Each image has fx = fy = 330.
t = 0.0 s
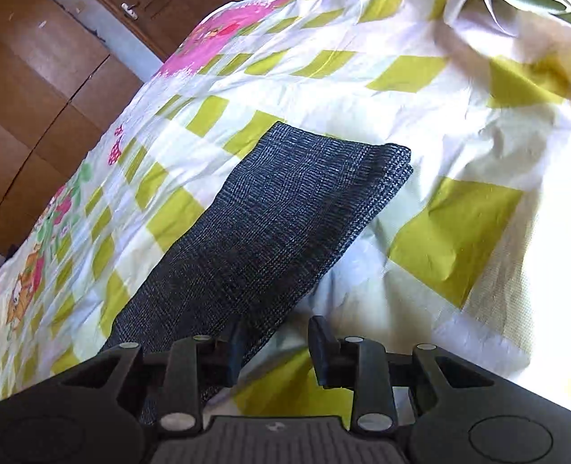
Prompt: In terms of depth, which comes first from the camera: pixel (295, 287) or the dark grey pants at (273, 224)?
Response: Pixel (295, 287)

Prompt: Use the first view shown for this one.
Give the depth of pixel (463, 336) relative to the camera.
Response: 11.2 centimetres

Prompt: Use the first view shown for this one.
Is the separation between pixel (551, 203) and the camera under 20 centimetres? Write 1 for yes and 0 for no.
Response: 1

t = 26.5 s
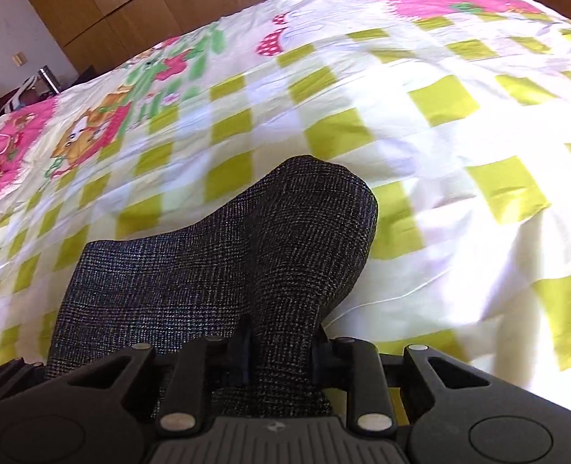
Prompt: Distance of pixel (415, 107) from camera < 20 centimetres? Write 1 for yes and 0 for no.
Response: 0

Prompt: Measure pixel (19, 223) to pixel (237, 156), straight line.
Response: 49.5 centimetres

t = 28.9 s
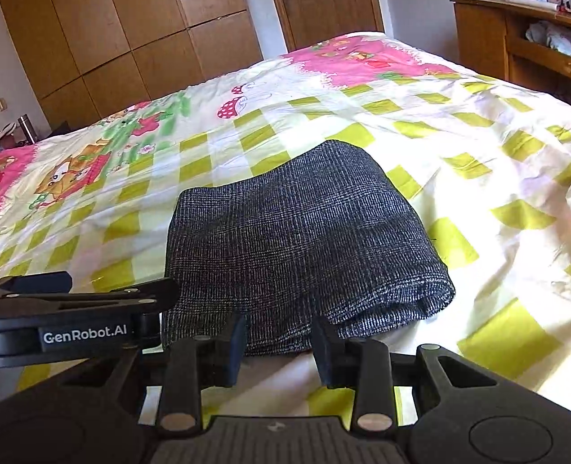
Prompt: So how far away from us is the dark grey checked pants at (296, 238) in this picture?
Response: 28.4 centimetres

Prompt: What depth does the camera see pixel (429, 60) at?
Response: 75.1 centimetres

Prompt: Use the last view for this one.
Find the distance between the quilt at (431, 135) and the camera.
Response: 41.6 centimetres

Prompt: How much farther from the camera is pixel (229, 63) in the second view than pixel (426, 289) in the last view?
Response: 32.8 centimetres

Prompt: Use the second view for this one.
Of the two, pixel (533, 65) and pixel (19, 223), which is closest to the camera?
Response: Pixel (533, 65)

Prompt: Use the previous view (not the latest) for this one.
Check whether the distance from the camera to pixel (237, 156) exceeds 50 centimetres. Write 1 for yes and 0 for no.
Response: 0

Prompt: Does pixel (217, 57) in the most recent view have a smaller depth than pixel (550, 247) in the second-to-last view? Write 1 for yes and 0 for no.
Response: 0

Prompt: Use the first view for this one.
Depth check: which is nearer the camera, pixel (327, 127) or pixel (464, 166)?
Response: Pixel (464, 166)

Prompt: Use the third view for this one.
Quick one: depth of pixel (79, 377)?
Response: 6.7 centimetres

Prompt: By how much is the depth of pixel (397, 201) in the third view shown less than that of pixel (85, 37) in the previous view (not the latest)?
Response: 142.2 centimetres

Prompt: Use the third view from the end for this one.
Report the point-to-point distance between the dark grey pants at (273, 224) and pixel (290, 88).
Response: 18.0 centimetres

